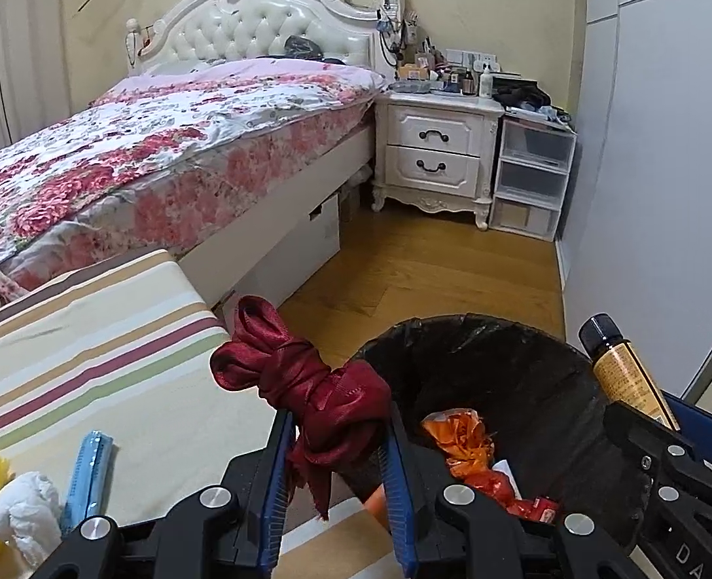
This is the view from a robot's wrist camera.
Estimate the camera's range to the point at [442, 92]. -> 165 cm
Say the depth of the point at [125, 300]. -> 28 cm
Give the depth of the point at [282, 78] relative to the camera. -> 143 cm
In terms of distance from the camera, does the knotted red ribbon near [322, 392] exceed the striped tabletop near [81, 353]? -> nope
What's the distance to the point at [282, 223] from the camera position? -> 116 cm
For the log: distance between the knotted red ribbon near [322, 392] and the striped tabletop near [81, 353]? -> 22 cm
